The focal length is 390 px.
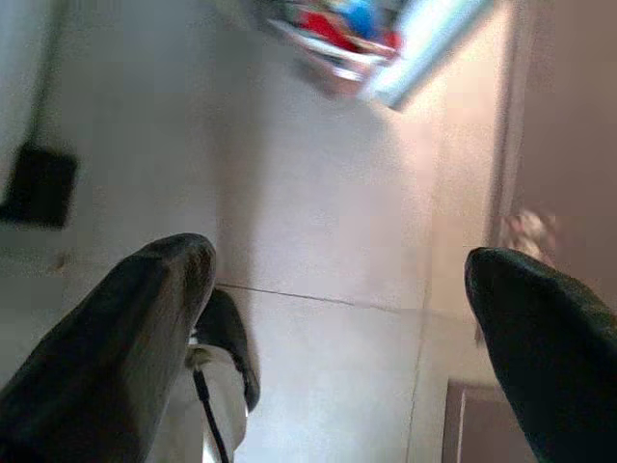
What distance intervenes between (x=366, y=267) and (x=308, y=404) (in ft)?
0.791

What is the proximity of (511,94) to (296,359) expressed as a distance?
24.53 inches

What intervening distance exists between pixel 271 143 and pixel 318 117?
9.0cm

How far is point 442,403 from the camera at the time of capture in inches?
25.87

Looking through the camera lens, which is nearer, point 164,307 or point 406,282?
point 164,307

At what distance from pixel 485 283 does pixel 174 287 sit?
0.228 feet

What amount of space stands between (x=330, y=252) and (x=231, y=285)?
167 mm

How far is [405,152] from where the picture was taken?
672 millimetres

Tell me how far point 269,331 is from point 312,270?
0.120 metres

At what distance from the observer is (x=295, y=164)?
25.26 inches

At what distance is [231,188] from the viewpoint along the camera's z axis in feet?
2.064

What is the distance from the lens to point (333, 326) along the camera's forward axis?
25.19 inches

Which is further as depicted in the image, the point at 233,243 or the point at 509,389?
the point at 233,243

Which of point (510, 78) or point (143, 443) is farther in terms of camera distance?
point (510, 78)

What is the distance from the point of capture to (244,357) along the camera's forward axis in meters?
0.606

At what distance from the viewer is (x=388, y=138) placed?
26.33 inches

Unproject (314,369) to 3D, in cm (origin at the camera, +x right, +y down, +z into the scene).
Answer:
(1.0, 23.2, 63.5)

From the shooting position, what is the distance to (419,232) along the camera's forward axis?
26.22 inches

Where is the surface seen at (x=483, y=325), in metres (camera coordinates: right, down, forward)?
(0.041, 0.023, 0.092)

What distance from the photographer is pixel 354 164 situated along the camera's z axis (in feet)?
2.145

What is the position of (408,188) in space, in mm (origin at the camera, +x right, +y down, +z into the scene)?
(170, -66, 669)
